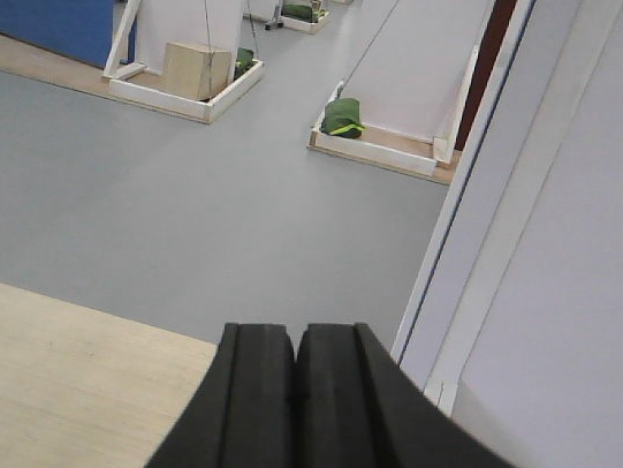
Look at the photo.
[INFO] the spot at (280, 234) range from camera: 2.050 m
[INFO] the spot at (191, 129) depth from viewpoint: 2.767 m
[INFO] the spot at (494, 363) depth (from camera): 0.582 m
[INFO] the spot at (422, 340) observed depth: 0.606 m
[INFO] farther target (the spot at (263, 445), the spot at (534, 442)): the spot at (534, 442)
